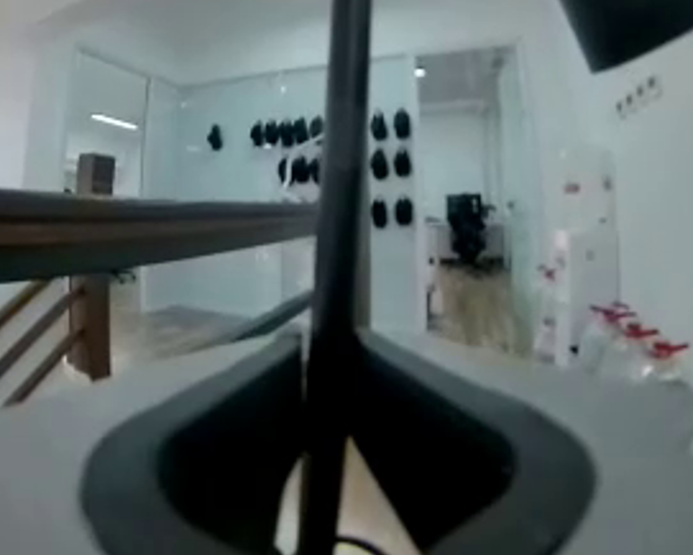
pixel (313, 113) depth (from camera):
3.3 metres
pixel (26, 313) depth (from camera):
1.5 metres
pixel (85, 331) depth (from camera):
1.8 metres
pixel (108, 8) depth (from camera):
1.7 metres
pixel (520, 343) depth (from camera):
3.0 metres
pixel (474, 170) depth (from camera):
5.1 metres
